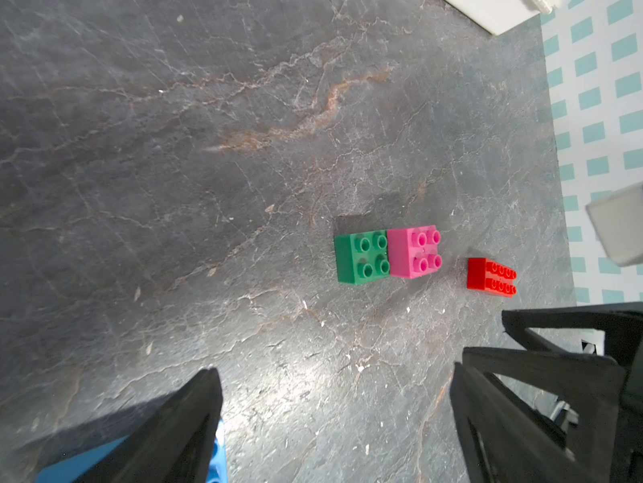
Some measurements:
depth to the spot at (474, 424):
81 mm
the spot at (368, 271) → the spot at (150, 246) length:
124 mm
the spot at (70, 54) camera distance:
119 mm
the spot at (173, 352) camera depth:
136 mm
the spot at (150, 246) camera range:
132 mm
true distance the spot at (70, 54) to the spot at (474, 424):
205 mm
